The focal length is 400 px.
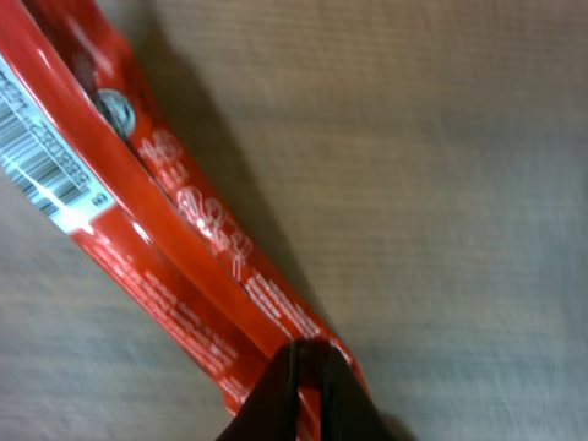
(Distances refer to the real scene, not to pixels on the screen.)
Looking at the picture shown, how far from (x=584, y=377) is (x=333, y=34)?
0.347ft

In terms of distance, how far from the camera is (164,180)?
0.262 ft

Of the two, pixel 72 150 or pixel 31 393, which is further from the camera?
pixel 31 393

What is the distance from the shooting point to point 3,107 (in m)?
0.070

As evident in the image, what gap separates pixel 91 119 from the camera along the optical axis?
7.4cm

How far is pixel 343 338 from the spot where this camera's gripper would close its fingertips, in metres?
0.011

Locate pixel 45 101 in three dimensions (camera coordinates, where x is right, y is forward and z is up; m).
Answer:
(-0.044, 0.071, 0.021)

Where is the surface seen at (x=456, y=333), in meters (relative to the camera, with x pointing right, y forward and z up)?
(0.040, 0.097, -0.028)

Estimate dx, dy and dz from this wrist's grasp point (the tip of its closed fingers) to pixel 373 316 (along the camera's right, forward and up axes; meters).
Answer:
(0.016, 0.001, 0.011)

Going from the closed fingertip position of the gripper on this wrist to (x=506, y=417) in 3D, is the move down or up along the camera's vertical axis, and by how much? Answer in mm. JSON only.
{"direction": "down", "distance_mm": 17}

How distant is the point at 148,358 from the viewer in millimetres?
99

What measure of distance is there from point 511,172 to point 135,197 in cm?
8.2

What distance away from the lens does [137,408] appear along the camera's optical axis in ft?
0.334

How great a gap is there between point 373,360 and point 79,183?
3.03 inches

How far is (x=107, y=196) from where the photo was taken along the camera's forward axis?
7.8 cm

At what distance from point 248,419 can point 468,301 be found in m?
0.061

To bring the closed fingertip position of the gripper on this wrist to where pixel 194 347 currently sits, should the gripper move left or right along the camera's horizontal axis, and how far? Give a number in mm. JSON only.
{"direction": "left", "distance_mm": 26}

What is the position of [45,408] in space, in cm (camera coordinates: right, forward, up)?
(-6.2, 10.2, -4.7)

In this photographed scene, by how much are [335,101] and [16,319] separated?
0.298 feet

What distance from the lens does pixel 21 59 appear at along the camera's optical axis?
69 millimetres

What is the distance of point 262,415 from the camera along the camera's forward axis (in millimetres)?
62

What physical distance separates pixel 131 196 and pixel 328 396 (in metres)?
0.053

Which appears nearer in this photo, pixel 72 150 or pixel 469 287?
pixel 72 150

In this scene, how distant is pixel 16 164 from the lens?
0.073m
